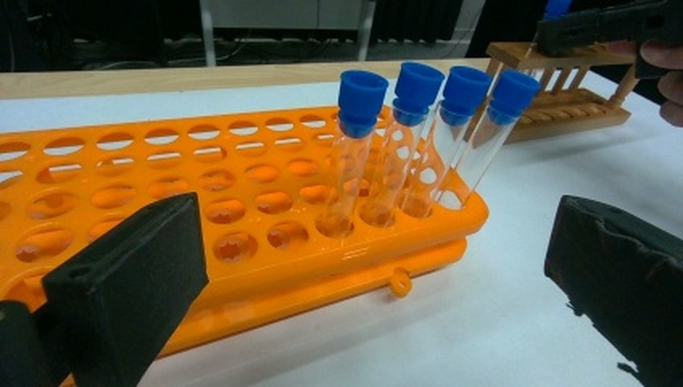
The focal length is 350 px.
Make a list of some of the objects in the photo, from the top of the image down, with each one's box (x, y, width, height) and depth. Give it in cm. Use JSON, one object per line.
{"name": "wooden test tube rack", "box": [486, 42, 152, 102], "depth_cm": 39.1}
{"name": "test tube with blue cap", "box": [359, 63, 86, 164], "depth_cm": 12.2}
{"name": "test tube with blue cap", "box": [401, 66, 90, 152], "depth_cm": 13.0}
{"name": "test tube with blue cap", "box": [441, 69, 99, 139], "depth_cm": 14.1}
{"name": "test tube with blue cap", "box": [316, 71, 72, 168], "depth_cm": 11.4}
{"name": "orange test tube rack", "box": [0, 106, 488, 249], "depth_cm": 18.6}

